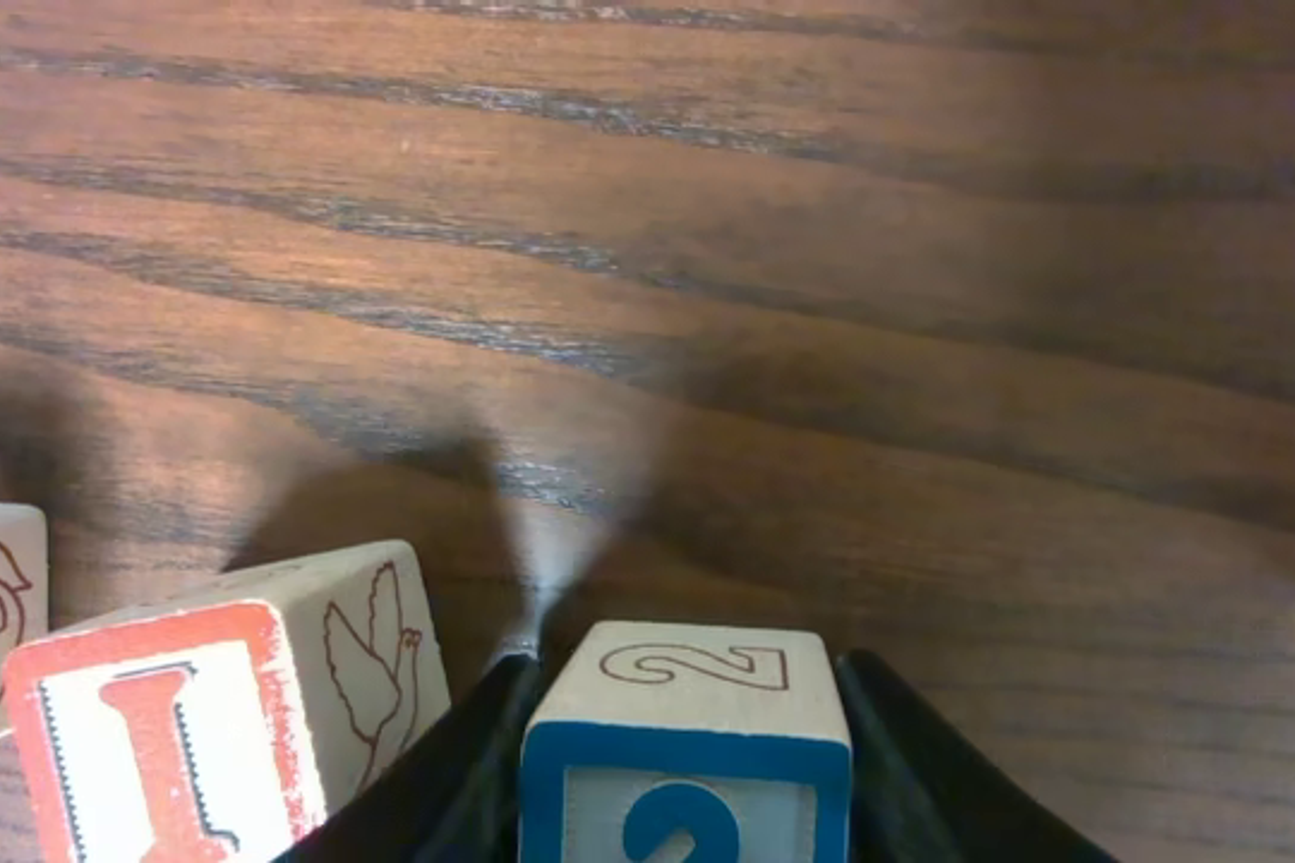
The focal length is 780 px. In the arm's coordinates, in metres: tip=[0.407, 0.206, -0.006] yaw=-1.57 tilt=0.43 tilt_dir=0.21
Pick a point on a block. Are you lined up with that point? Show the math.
Block: pixel (684, 744)
Going straight down, the gripper lands at: (679, 713)
Offset right in the picture: about 0.003 m
Offset up in the picture: about 0.007 m (measured in the arm's xy plane; from this camera angle, the point appears below the landing spot)
Picture right, in the arm's axes = (cos(yaw), sin(yaw)) = (cos(-1.57), sin(-1.57)) = (0.001, -1.000)
Picture up, in the arm's axes = (-sin(yaw), cos(yaw)) = (1.000, 0.001)
Move = offset right * picture right + offset up * picture up = 0.003 * (0.001, -1.000) + 0.007 * (1.000, 0.001) = (0.007, -0.003) m
Goal = tip + move = (0.407, 0.206) + (0.007, -0.003) = (0.414, 0.203) m
Distance to move = sqrt(0.007^2 + (-0.003)^2) = 0.008 m
Lined up (within 0.02 m)? 0.008 < 0.02, so yes
